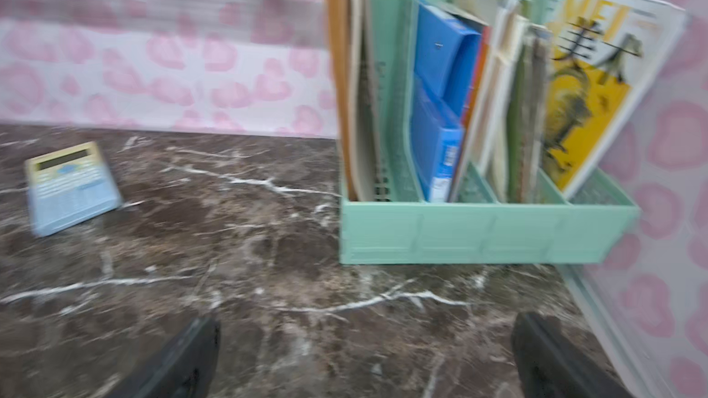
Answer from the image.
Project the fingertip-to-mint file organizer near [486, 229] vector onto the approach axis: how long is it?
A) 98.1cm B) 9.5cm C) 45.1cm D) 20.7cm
D
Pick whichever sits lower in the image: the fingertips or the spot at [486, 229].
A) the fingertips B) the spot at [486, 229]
A
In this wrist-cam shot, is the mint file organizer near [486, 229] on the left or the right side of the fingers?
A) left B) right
B
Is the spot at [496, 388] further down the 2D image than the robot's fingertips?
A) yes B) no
A
